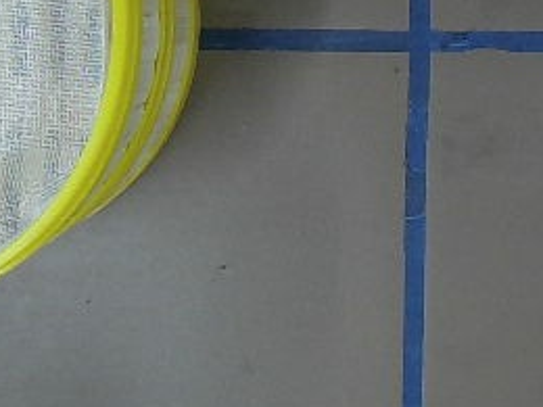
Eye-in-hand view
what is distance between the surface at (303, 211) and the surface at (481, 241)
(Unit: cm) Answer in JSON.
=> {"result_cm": 8.7}
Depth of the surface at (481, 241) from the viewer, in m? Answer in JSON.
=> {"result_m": 0.464}
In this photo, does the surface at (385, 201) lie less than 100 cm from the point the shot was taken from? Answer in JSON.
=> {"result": true}
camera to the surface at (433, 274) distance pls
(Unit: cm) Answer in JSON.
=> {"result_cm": 46.9}
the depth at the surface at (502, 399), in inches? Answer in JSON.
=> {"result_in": 18.8}
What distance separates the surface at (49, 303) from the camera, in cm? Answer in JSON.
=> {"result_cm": 49.0}
